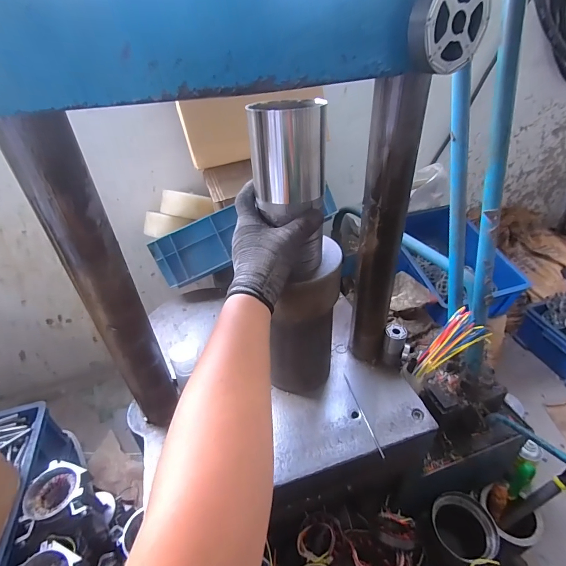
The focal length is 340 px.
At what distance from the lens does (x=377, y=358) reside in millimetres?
644

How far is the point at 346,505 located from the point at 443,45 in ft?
2.658

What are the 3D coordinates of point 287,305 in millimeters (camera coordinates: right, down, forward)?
(7, 31, 461)

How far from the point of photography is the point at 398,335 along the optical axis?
1.991 feet

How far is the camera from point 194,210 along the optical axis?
2.798 ft

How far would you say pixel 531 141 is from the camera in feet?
4.117

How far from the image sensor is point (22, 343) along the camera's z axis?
105.0 centimetres

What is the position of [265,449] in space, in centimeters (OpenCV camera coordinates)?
(-1.4, 13.1, 26.6)

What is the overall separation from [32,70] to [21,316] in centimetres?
99.5

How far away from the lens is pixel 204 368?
293 millimetres

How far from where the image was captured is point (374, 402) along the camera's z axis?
1.922 ft

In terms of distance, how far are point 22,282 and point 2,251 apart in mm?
103

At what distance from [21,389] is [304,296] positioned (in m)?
1.152

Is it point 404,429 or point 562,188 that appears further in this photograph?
point 562,188

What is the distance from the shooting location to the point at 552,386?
1086mm

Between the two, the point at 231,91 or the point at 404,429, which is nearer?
the point at 231,91

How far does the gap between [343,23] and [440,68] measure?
10.5cm

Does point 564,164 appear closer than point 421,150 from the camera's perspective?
No

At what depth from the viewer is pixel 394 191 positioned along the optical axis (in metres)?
0.457

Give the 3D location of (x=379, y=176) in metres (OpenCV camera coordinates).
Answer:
(0.129, -0.142, 0.449)

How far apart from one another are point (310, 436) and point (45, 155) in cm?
50.4

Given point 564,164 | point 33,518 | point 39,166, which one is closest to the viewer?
point 39,166

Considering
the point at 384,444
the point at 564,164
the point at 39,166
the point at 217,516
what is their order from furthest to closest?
the point at 564,164, the point at 384,444, the point at 39,166, the point at 217,516
